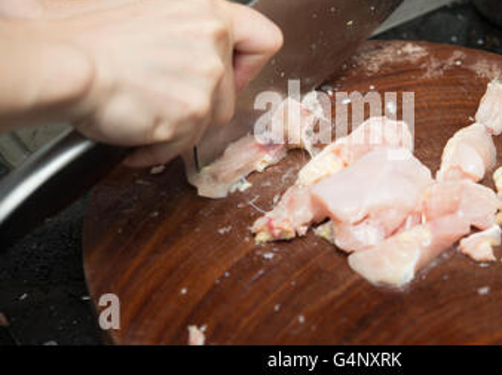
I'd like the distance from the camera to the raw chicken piece seen at (331, 166). Answer in a sentence.
=> The raw chicken piece seen at (331, 166) appears at a camera distance of 24.7 inches.
I'd like the distance from the camera to point (69, 48). Answer in a sentence.
=> Point (69, 48) appears at a camera distance of 19.6 inches.
I'd like the distance from the camera to point (39, 245). Answer in a sentence.
=> Point (39, 245) appears at a camera distance of 24.5 inches.
